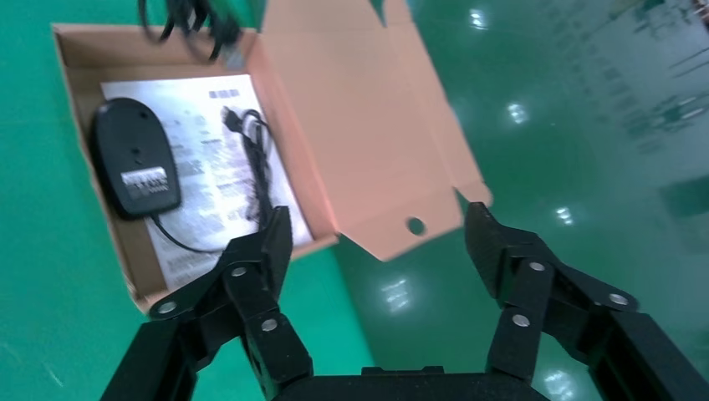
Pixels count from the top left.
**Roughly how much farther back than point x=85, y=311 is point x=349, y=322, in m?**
Roughly 0.11 m farther from the camera.

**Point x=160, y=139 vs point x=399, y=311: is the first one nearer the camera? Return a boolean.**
True

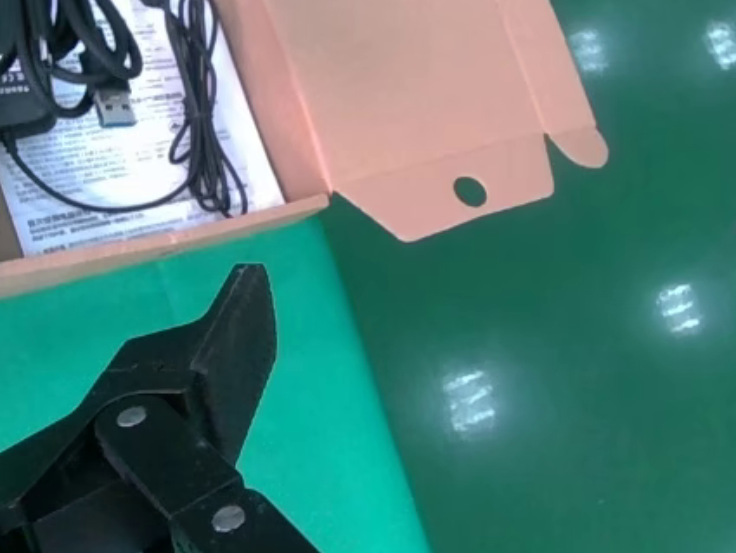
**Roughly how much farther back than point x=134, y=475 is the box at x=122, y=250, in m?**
Roughly 0.29 m farther from the camera.

